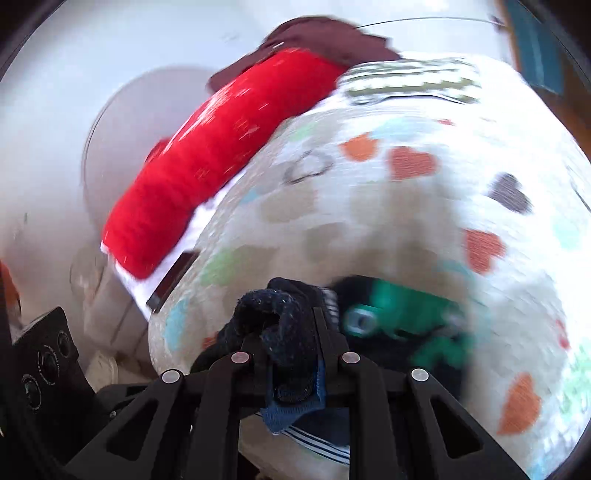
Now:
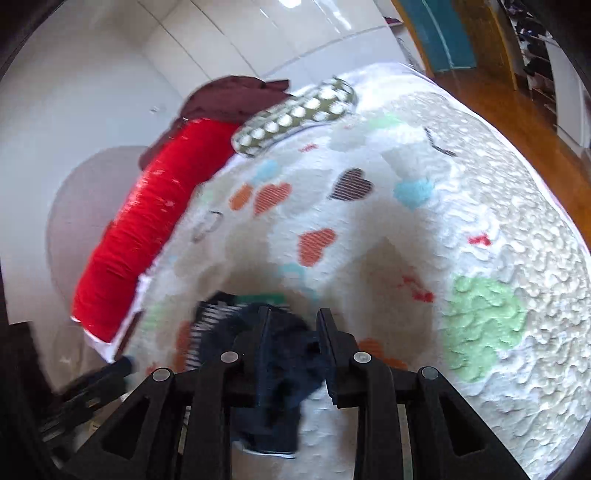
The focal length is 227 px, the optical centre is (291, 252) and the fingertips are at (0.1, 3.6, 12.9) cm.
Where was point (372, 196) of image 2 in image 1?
[532, 217]
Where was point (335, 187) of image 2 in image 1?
[492, 186]
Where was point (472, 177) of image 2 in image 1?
out of view
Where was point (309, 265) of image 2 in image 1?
[477, 271]
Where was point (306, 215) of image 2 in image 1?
[464, 205]
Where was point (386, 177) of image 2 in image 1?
[544, 203]
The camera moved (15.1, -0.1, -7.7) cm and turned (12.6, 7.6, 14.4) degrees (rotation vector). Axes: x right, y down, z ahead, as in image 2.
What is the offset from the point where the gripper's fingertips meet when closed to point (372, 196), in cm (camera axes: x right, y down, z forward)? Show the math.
In image 1: (532, 217)
Lens distortion: too large to triangulate
Estimated depth ≈ 28.1 cm
Right of the camera ≈ 10.6 cm
Down from the camera ≈ -7.3 cm
Offset = (right, down, depth) - fingertips = (10.6, -7.3, 28.1) - (0.1, 3.6, 12.9) = (10.5, -10.9, 15.2) cm
Between the fingers? no
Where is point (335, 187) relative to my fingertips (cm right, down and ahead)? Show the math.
In image 1: (492, 186)
Lens distortion: too large to triangulate
Estimated depth ≈ 33.7 cm
Right of the camera ≈ 6.8 cm
Down from the camera ≈ -10.1 cm
Offset = (right, down, depth) - fingertips = (6.8, -10.1, 33.7) - (0.1, 3.6, 12.9) = (6.7, -13.7, 20.8) cm
Between the fingers? no
